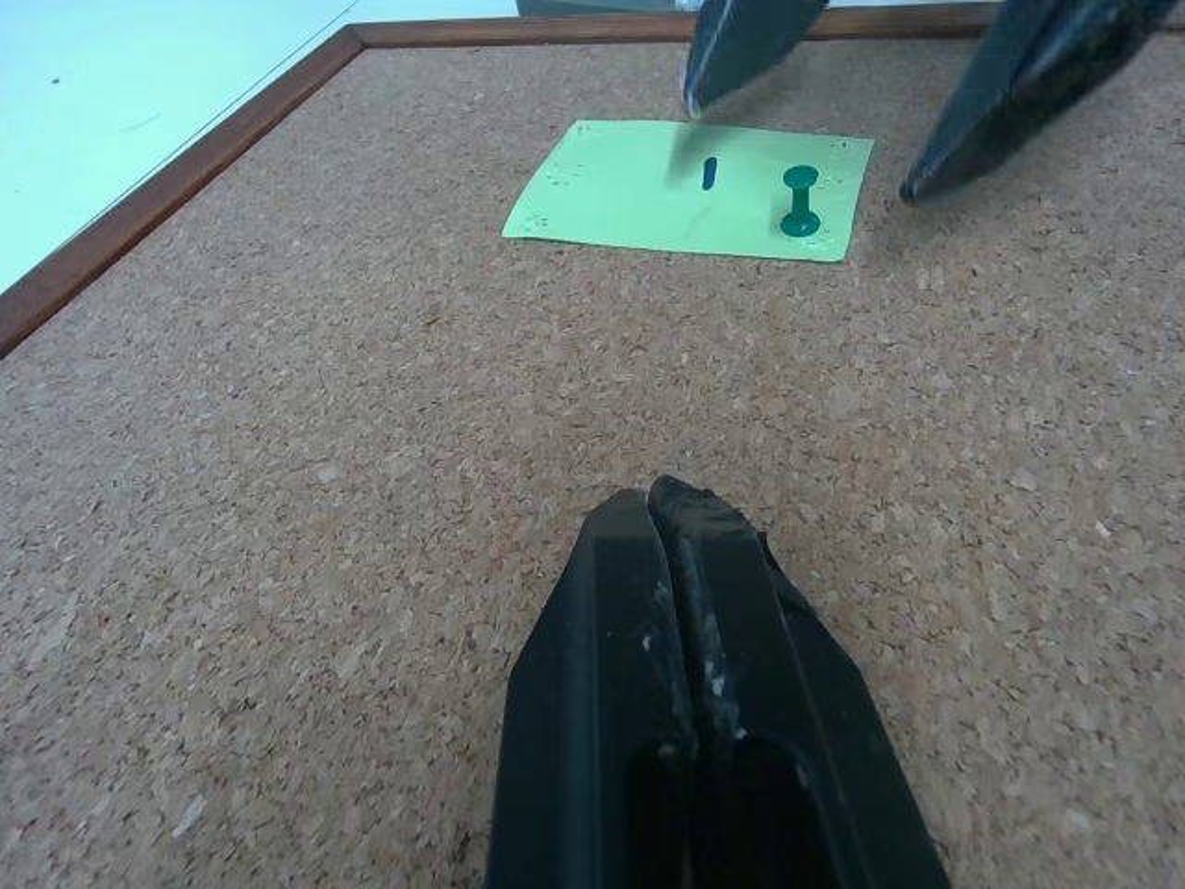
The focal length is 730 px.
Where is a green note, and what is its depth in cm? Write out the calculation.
Position in the image: (623, 184)
Opposite edges: (536, 175), (855, 201)
Apparent span = √((855 - 536)² + (201 - 175)²) = 320 px
Actual span ≈ 7.5 cm
Distance from the camera = focal length × actual span / apparent span = 730 × 7.5 / 320 = 17.1 cm
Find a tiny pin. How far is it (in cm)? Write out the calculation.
Position in the image: (800, 223)
Opposite edges: (799, 165), (799, 236)
Apparent span = 236 - 165 = 71 px
Actual span ≈ 1.4 cm
Distance from the camera = focal length × actual span / apparent span = 730 × 1.4 / 71 = 14.4 cm
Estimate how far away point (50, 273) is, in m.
0.18
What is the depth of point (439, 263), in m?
0.16
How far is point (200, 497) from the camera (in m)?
0.12
